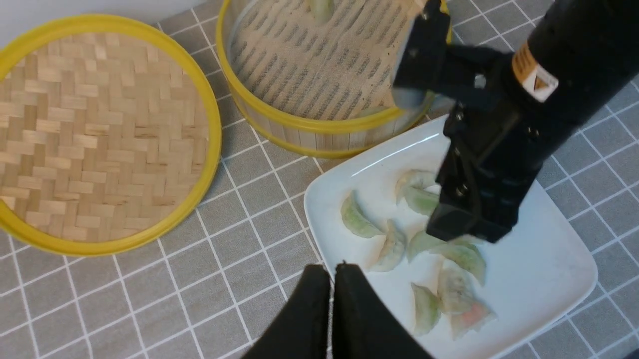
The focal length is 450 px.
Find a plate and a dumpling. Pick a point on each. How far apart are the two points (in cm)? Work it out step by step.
Plate: pixel (542, 267), depth ≈ 44.9 cm
Dumpling: pixel (358, 225), depth ≈ 45.4 cm
Offset in the image plane ≈ 18.7 cm
Depth offset = 45.4 - 44.9 = 0.5 cm
Straight-line distance = √(offset in the image plane² + depth offset²) = √(18.7² + 0.5²) = 18.7 cm
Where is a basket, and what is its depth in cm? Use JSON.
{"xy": [313, 137], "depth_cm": 46.7}
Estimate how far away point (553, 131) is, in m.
0.272
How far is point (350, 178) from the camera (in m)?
0.486
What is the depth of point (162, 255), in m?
0.472
